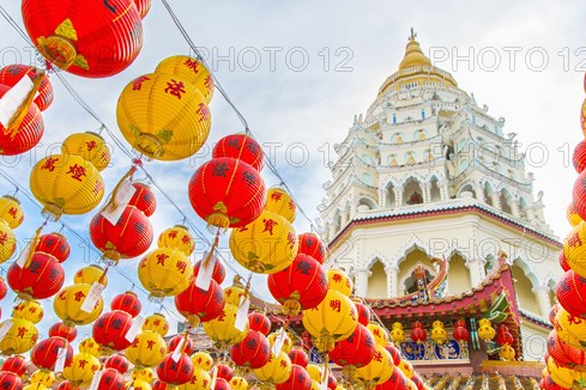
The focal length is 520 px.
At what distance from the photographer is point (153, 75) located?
434 centimetres

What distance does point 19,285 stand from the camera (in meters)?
6.40

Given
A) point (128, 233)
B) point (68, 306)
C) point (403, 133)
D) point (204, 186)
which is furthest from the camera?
point (403, 133)

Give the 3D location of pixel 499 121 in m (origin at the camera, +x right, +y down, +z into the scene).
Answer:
(9.83, -3.51, 24.59)

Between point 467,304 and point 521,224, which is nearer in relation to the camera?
point 467,304

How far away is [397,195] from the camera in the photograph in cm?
2076

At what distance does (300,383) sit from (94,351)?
357 centimetres

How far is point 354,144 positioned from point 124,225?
19029mm

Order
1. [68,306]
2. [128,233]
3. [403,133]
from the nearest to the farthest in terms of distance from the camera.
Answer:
[128,233] < [68,306] < [403,133]

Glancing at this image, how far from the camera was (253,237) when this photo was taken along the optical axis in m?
5.15

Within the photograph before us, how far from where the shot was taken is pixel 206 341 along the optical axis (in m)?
17.7

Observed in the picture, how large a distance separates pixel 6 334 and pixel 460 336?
30.3 feet

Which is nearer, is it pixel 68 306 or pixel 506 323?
pixel 68 306

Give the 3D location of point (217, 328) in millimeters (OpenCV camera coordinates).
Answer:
(-945, 1677, 6606)

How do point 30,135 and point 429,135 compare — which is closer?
point 30,135

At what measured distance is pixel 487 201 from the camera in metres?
20.5

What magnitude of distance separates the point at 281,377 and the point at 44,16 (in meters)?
5.45

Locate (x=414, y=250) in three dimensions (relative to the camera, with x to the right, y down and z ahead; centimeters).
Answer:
(448, 206, 1923)

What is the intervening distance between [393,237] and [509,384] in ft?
31.7

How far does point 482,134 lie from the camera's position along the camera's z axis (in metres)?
22.9

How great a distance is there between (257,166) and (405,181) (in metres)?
16.4

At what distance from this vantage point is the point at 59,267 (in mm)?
6736

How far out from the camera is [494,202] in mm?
20070
